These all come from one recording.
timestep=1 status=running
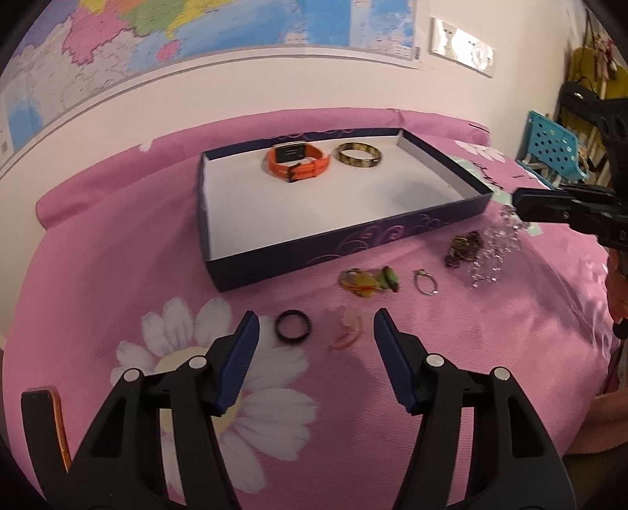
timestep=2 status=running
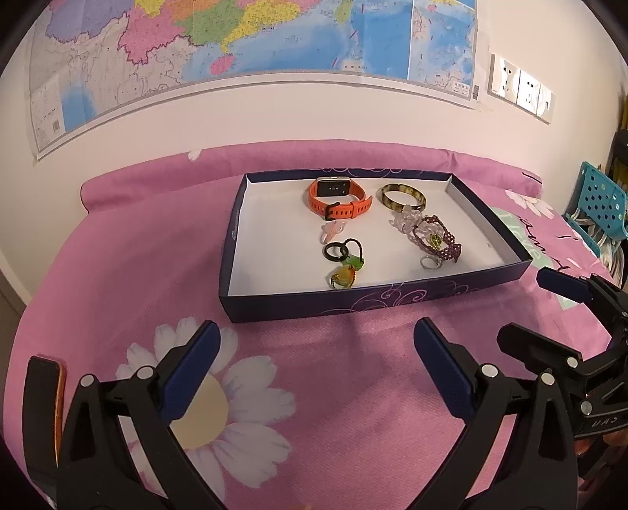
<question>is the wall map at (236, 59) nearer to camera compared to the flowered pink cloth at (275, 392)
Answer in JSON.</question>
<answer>{"answer": false}</answer>
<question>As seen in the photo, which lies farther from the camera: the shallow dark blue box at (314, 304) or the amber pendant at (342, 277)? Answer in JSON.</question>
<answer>{"answer": "amber pendant"}</answer>
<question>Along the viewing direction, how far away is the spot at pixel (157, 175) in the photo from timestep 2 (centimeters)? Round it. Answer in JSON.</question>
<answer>{"answer_cm": 31}</answer>
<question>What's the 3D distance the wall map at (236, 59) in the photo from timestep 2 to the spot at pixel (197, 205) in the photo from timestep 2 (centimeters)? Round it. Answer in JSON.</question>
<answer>{"answer_cm": 22}</answer>
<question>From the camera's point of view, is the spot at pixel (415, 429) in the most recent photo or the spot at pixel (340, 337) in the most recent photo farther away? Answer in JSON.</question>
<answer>{"answer": "spot at pixel (340, 337) in the most recent photo"}</answer>
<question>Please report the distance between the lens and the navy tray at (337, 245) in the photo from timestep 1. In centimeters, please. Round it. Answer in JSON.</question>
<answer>{"answer_cm": 17}</answer>
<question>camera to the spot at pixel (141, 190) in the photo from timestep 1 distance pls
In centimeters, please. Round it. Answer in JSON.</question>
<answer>{"answer_cm": 23}</answer>
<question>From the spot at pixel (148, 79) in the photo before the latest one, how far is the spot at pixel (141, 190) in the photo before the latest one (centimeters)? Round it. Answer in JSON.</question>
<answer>{"answer_cm": 17}</answer>
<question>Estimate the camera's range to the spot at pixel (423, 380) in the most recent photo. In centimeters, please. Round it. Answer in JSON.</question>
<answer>{"answer_cm": 13}</answer>
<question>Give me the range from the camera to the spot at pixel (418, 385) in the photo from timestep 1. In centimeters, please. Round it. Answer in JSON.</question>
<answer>{"answer_cm": 7}</answer>
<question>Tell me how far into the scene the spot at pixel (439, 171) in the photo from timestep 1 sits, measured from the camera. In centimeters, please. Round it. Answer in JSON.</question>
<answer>{"answer_cm": 29}</answer>
